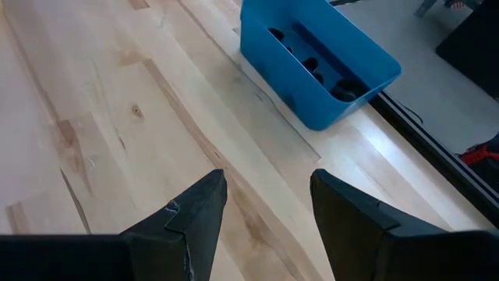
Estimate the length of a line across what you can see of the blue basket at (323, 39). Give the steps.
Physical size ≈ 13.8 cm
Edge pixels: (269, 84), (344, 17)
Apparent size = √((344 - 269)² + (84 - 17)²) = 101 px
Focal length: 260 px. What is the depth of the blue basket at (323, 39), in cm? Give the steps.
Depth = focal length · physical size / apparent size = 260 · 13.8 / 101 = 35.5 cm
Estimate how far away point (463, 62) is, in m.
1.980
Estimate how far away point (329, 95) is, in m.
0.254
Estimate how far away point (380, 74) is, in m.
0.325
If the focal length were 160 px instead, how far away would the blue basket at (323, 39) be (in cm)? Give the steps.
Depth = focal length · physical size / apparent size = 160 · 13.8 / 101 = 21.9 cm
